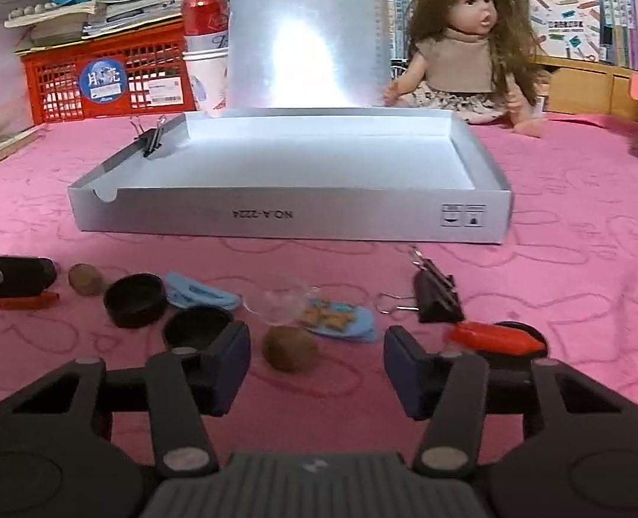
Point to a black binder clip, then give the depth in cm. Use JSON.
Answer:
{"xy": [435, 296], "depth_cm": 20.4}

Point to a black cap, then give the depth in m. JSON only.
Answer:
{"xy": [198, 326], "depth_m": 0.199}

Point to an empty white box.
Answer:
(287, 181)

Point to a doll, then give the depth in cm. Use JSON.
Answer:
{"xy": [465, 50], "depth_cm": 49.1}

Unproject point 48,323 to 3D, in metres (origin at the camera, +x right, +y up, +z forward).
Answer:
(-0.147, -0.038, 0.208)

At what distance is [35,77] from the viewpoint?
2.152 feet

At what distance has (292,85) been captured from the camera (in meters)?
0.561

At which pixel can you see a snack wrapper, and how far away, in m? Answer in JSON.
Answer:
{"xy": [334, 317], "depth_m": 0.195}

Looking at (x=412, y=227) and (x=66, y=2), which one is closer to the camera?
(x=412, y=227)

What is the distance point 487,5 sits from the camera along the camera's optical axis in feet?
1.465

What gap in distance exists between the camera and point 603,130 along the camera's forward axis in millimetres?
511

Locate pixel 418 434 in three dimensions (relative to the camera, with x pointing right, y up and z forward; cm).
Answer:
(3.7, -6.6, 15.3)

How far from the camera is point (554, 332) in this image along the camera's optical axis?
0.634 feet

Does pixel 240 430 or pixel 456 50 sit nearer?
pixel 240 430

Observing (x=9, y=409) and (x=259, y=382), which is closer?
(x=9, y=409)

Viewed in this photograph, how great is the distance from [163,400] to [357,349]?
128 millimetres

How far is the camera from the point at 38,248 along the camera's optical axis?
278 millimetres

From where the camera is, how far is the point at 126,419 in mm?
153

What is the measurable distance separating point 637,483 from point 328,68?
58.6 cm

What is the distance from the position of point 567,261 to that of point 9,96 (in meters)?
0.870

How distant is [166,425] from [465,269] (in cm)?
20.9

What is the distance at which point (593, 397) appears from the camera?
0.072 meters
